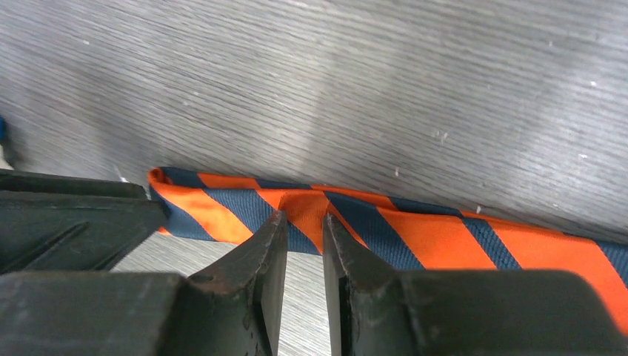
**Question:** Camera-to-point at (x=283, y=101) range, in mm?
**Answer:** ~140 mm

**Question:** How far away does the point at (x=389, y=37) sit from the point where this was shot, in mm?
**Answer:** ~115 mm

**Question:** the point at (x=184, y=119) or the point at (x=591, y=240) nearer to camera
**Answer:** the point at (x=591, y=240)

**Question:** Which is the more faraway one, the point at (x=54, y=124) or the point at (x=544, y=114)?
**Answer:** the point at (x=54, y=124)

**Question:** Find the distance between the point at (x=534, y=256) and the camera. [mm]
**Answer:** ~117 mm

